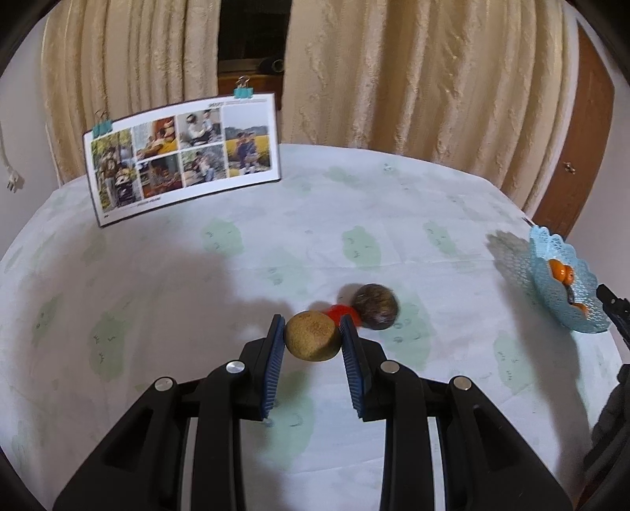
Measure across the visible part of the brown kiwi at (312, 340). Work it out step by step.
Physical size ≈ 2.5 cm
Edges: (308, 310), (315, 362)
Size in pixels = √((315 - 308)² + (362 - 310)²) = 52 px
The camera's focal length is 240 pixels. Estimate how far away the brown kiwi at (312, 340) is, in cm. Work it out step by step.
Distance = focal length · physical size / size in pixels = 240 · 2.5 / 52 = 11.5 cm
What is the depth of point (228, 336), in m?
0.169
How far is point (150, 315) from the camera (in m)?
0.170
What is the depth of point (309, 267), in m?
0.232
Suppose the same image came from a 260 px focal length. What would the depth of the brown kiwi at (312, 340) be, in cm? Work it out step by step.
Distance = focal length · physical size / size in pixels = 260 · 2.5 / 52 = 12.5 cm
